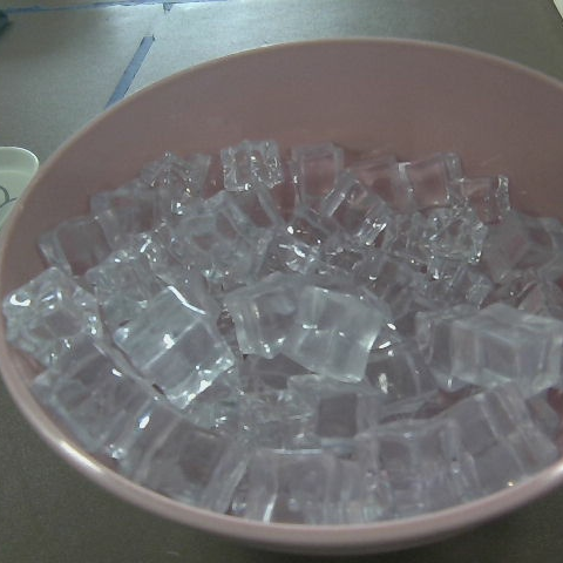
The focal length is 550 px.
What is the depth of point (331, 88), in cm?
23.9
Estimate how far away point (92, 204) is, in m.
0.20
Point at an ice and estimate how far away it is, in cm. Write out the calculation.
Pixel: (332, 334)
Endpoints: (320, 372), (346, 294)
Size in pixels = sqrt((346 - 320)^2 + (372 - 294)^2) = 82 px
Physical size: about 2.6 cm
Distance = focal length * physical size / size in pixels = 550 * 2.6 / 82 = 17.4 cm
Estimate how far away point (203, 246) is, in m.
0.20
